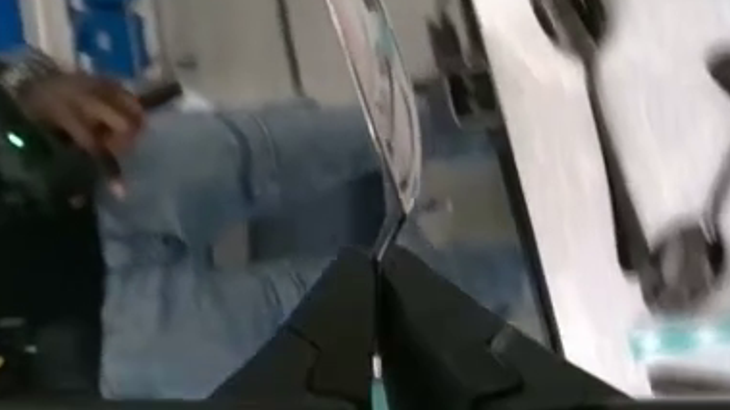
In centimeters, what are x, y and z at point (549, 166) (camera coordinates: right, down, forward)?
(12.3, -2.7, 43.0)

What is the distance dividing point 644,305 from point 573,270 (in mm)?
52

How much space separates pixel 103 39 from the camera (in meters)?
2.681

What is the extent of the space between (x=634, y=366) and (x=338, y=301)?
14.73 inches

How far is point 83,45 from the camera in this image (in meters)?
2.660

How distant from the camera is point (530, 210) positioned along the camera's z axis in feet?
1.474

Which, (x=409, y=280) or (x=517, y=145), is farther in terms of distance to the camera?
(x=517, y=145)

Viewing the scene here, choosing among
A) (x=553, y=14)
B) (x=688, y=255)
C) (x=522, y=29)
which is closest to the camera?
(x=688, y=255)

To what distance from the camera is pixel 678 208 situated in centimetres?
36.6

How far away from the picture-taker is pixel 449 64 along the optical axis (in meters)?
0.443

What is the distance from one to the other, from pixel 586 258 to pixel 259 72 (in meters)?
2.215

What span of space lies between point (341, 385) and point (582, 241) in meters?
0.385

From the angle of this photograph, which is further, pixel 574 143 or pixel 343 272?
pixel 574 143

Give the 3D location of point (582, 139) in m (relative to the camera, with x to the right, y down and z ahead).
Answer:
(0.137, -0.042, 0.406)

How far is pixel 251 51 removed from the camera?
250.6 centimetres

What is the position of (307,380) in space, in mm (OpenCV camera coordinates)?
(-6, 17, 62)

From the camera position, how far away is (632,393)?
41.0 centimetres

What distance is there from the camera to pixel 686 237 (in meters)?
0.356

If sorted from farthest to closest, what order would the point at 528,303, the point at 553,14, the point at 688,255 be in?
the point at 528,303, the point at 553,14, the point at 688,255

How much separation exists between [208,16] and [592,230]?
8.859ft

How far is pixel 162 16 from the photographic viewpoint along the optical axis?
3095 millimetres

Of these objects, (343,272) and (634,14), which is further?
(634,14)

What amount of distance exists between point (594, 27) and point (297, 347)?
361mm
